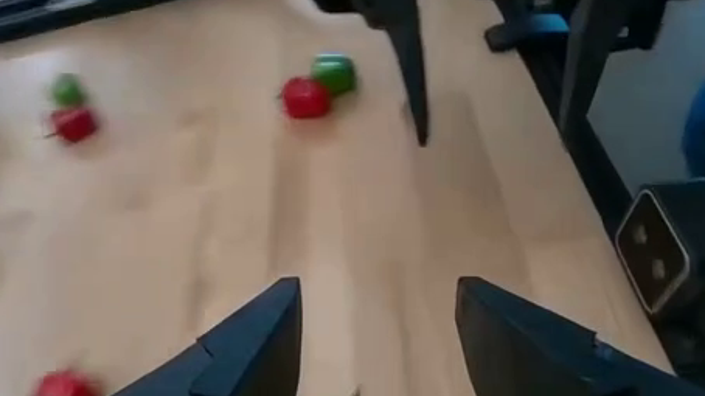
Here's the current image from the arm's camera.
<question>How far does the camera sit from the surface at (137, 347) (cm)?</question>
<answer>27.5 cm.</answer>
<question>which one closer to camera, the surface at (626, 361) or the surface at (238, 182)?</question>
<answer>The surface at (626, 361).</answer>
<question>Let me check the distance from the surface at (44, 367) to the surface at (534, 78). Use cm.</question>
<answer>36.8 cm.</answer>
